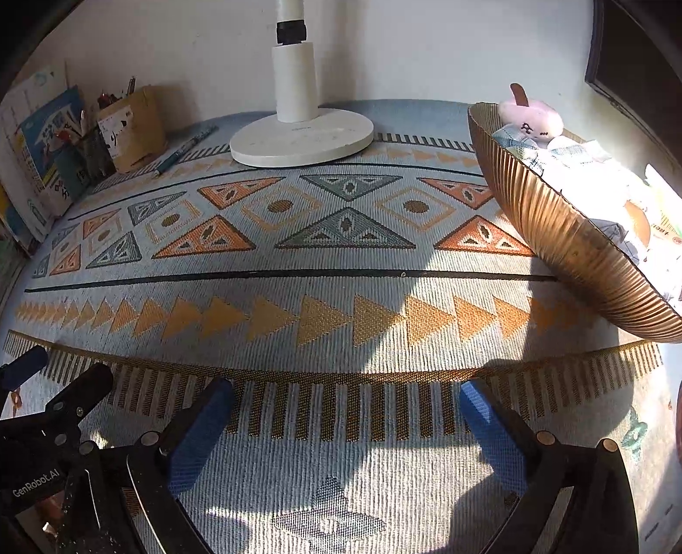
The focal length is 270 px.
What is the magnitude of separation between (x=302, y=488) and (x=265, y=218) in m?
0.167

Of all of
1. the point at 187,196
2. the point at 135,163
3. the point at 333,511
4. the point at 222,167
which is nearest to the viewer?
the point at 333,511

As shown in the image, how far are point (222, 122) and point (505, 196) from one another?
396 millimetres

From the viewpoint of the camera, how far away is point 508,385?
0.346 feet

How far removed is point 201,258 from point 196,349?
67 mm

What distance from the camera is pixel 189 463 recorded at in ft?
0.188

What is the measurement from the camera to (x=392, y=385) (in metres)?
0.110

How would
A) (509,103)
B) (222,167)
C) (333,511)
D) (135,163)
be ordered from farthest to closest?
(135,163)
(222,167)
(509,103)
(333,511)

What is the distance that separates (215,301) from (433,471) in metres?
0.140

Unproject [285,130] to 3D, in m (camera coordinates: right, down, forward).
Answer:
(-0.060, -0.163, 0.259)

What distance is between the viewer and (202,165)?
25.7 cm

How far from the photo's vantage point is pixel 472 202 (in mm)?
198

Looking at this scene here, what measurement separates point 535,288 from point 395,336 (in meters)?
0.105

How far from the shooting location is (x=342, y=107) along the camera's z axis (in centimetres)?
32.9

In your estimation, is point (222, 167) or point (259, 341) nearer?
point (259, 341)

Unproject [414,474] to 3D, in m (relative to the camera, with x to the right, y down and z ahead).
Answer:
(0.030, 0.079, 0.084)

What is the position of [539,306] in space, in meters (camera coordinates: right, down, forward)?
(0.124, 0.015, 0.134)

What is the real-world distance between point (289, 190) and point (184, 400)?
0.169 metres

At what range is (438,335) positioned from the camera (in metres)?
0.125

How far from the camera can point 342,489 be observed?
82 mm

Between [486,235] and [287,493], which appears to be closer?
[287,493]

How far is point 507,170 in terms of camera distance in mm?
112

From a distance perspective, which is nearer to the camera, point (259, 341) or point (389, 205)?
point (259, 341)
